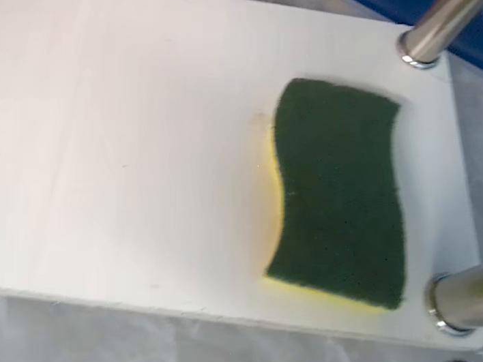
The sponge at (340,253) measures 6.3 cm across.
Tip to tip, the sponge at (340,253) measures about 10.9 cm.
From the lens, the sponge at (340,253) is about 23.1 cm away.
